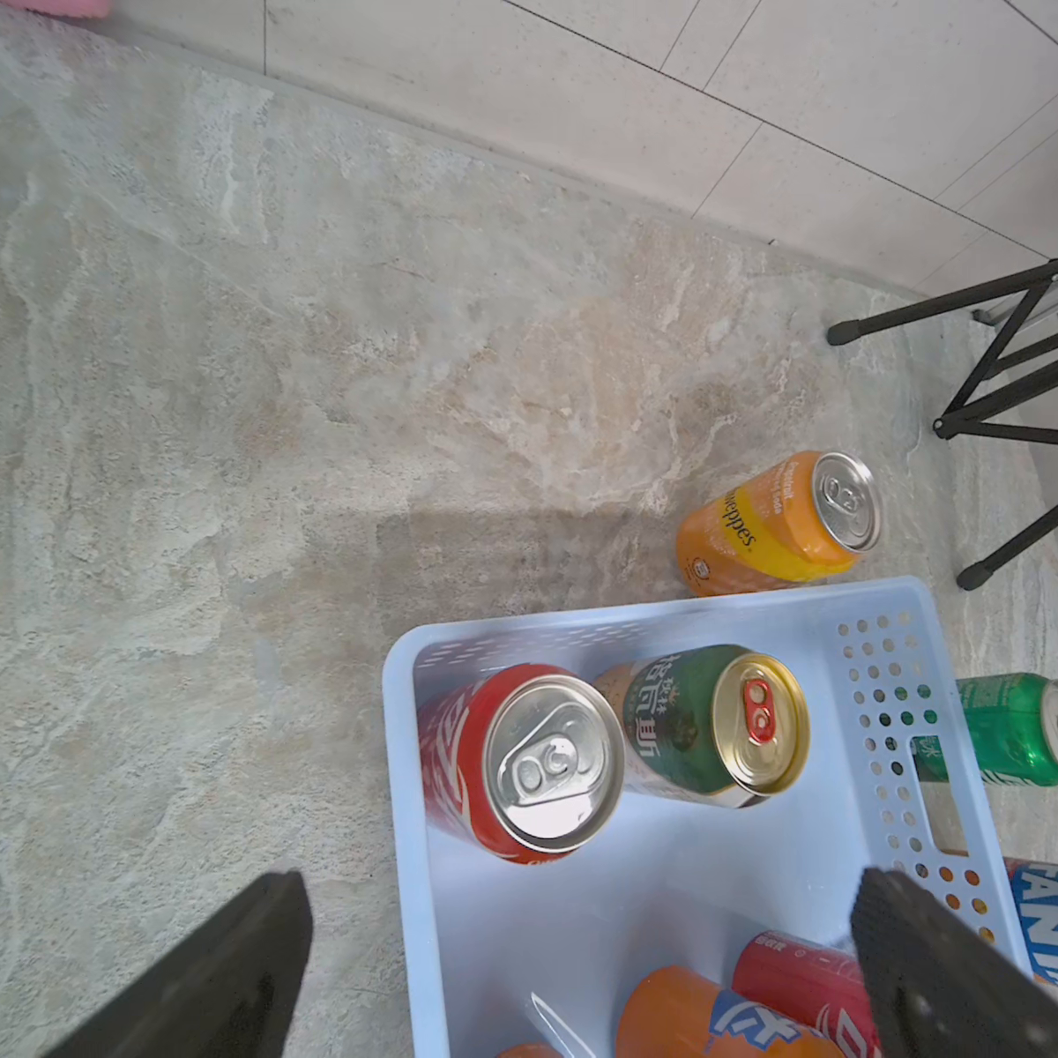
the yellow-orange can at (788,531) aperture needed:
6cm
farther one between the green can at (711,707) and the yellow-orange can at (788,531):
the yellow-orange can
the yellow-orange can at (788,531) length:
12cm
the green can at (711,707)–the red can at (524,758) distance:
8cm
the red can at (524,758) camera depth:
19cm
